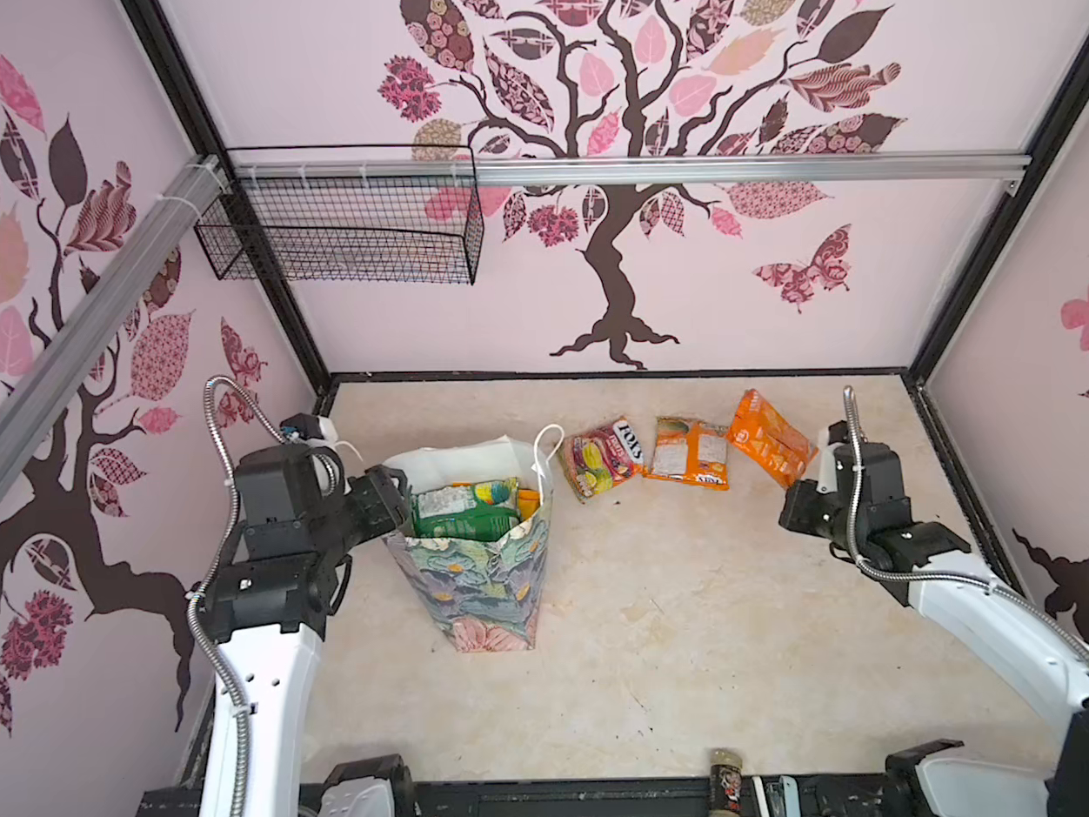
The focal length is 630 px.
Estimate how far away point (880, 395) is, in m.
1.212
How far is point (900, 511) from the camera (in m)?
0.661
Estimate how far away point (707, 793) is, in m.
0.766
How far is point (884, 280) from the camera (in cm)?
116.1
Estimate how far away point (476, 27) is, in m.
0.804
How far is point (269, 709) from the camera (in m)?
0.433
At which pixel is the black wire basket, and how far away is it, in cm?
(317, 210), 96.1 cm
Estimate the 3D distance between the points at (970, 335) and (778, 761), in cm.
82.7
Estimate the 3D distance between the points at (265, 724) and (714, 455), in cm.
78.2
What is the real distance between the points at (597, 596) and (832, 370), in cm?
66.9
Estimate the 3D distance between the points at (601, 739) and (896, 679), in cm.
41.4
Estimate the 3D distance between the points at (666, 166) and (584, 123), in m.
0.134
